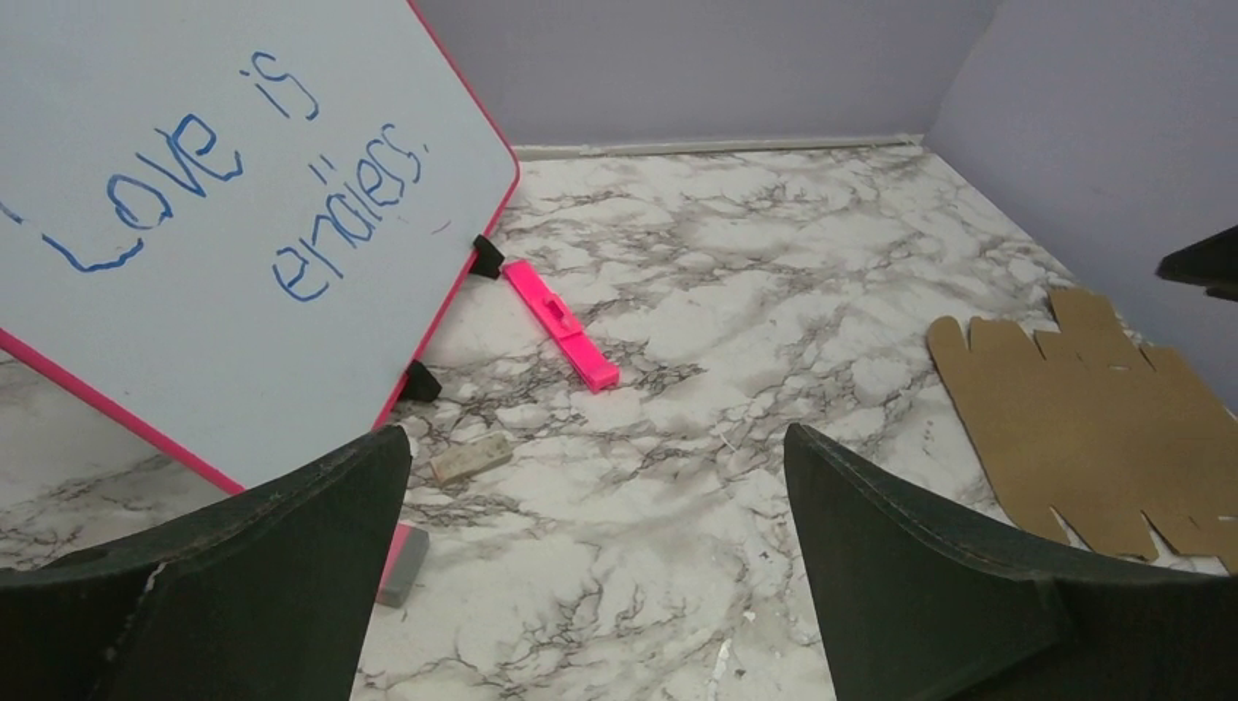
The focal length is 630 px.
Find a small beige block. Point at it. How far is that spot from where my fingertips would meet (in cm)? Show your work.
Where the fingertips would meet: pixel (593, 438), depth ~ 14.9 cm
Small beige block: pixel (470, 459), depth ~ 43.7 cm
Ahead = object depth - fingertip depth = 43.7 - 14.9 = 28.8 cm
Right of the fingertips ~ -9.9 cm
Down from the fingertips ~ 5.1 cm
Straight-line distance = sqrt(ahead**2 + right**2 + down**2) = sqrt(28.8**2 + (-9.9)**2 + 5.1**2) = 30.9 cm
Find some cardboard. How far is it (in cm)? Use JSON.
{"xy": [1102, 431], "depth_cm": 59.9}
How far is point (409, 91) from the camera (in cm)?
51.8
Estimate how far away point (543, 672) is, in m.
0.366
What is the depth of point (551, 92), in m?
0.700
